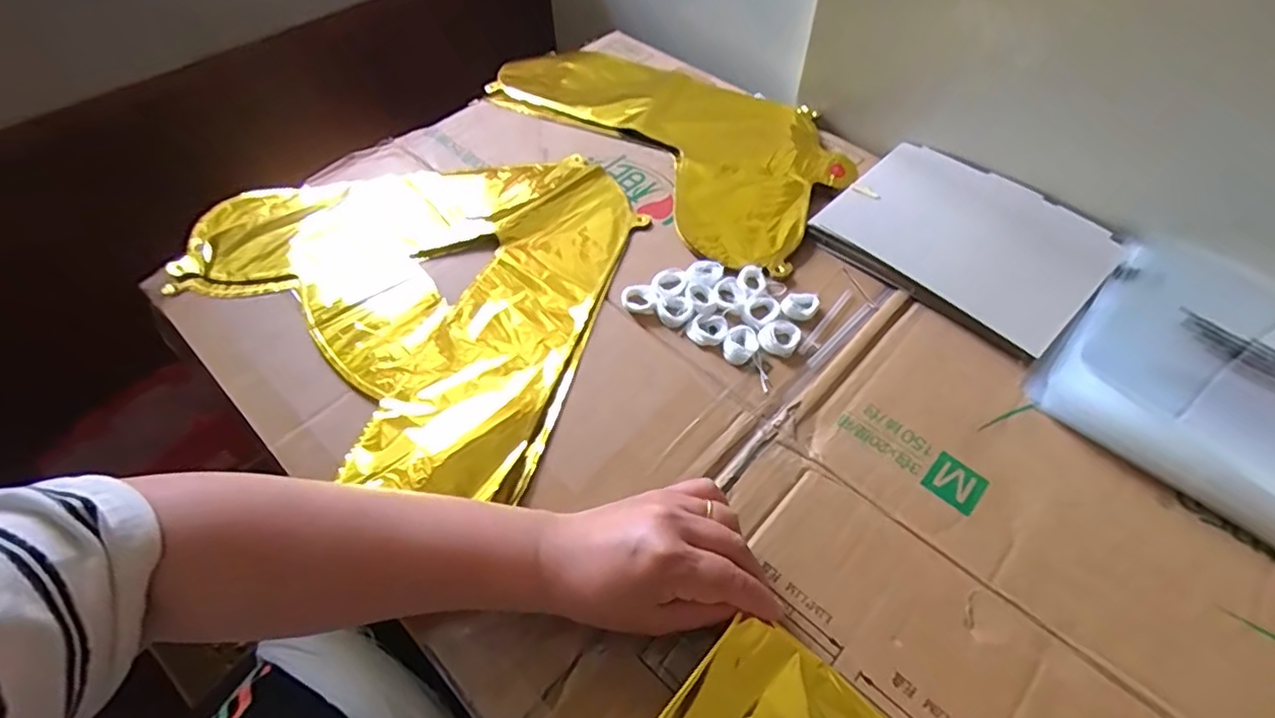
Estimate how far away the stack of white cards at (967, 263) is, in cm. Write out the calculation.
Edges: (858, 177), (1083, 304)
Physical span ≈ 22.0 cm
Apparent span = √((1083 − 858)² + (304 − 177)²) = 258 px
Focal length ≈ 610 px
Depth = focal length × physical span / apparent span = 610 × 22.0 / 258 = 52.0 cm
